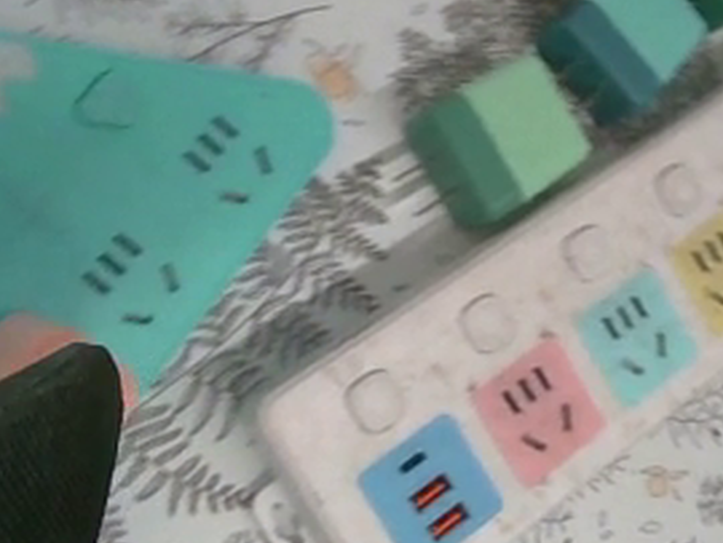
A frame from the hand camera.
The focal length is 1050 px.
Are the camera and the teal triangular socket at 52,209 separated by more than 11 centimetres? Answer in JSON.

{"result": true}

Compute the depth of the point at 445,298 in camera coordinates. Use cm. Answer in JSON.

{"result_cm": 31.0}

Which is more close to camera, the pink block at 17,335 or the point at 236,351? Answer in JSON.

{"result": "pink block at 17,335"}

What's the camera depth reading for the point at 210,94 in cm? Answer in JSON.

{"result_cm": 28.7}

